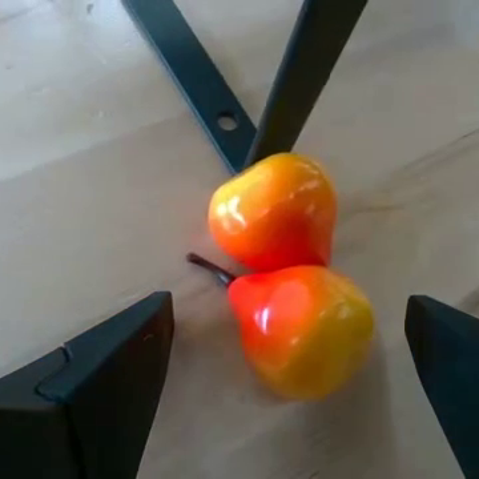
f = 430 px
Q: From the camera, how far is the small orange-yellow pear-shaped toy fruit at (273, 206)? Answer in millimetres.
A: Approximately 98 mm.
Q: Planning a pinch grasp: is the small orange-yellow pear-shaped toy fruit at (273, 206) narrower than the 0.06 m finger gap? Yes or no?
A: Yes
